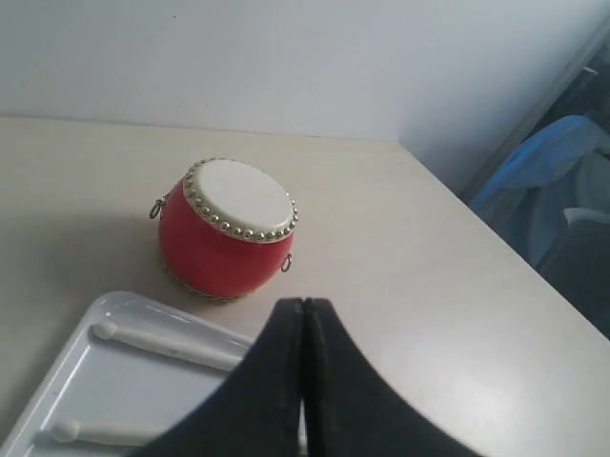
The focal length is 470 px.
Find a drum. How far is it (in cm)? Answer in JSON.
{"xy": [227, 224], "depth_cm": 43.1}
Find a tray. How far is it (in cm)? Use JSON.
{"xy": [100, 381], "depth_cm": 37.1}
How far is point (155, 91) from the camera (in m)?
0.641
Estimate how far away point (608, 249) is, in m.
1.095
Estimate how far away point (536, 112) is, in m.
1.362
